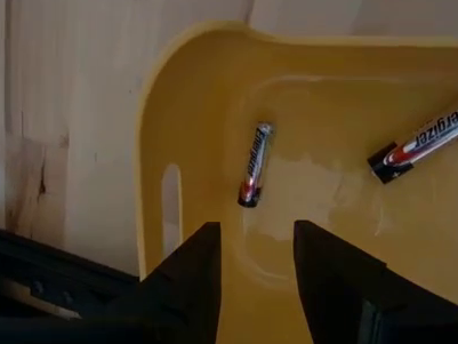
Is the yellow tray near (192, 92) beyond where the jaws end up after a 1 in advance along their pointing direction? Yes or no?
Yes
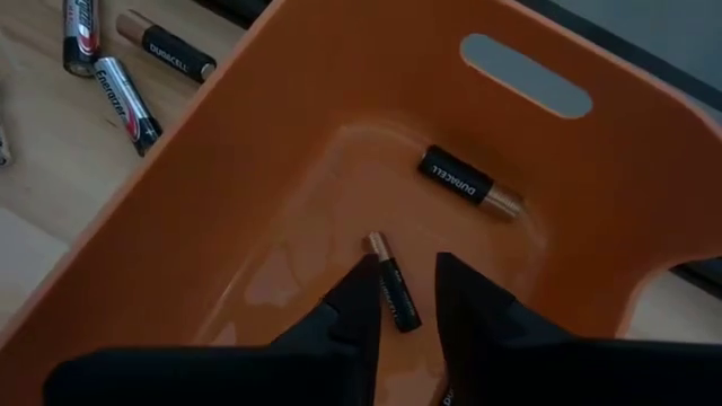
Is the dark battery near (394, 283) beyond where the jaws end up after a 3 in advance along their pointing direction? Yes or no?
No
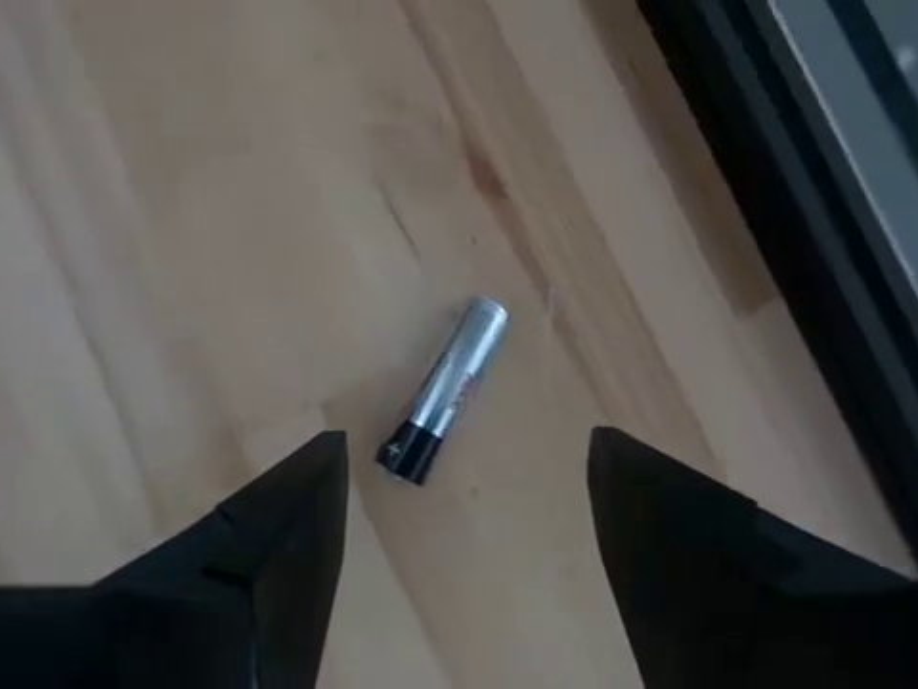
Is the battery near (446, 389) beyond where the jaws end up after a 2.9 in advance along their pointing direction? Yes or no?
No
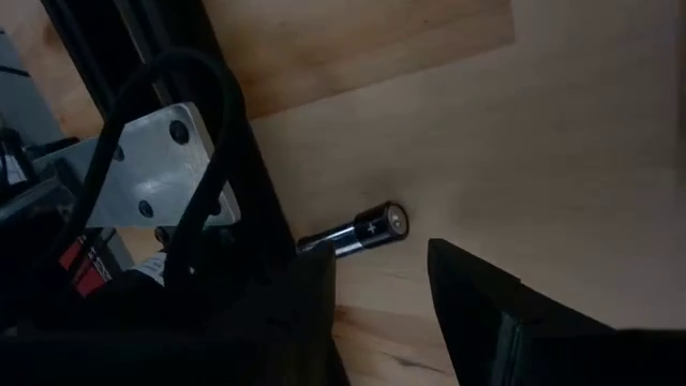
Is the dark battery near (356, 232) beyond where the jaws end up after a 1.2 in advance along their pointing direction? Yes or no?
No
